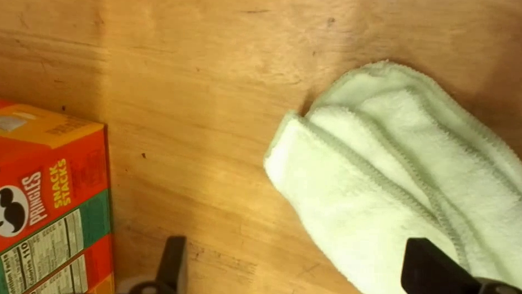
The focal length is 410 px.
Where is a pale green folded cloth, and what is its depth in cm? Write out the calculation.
Pixel: (412, 198)
Opposite edges: (346, 279), (501, 140)
Apparent span = sqrt((501 - 346)^2 + (279 - 140)^2) = 208 px
Physical span ≈ 12.4 cm
Distance from the camera = focal length * physical span / apparent span = 410 * 12.4 / 208 = 24.4 cm
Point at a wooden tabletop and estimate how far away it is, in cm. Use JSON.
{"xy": [195, 105], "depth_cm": 32.2}
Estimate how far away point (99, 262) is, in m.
0.411
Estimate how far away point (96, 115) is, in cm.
37.1
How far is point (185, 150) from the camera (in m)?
0.343
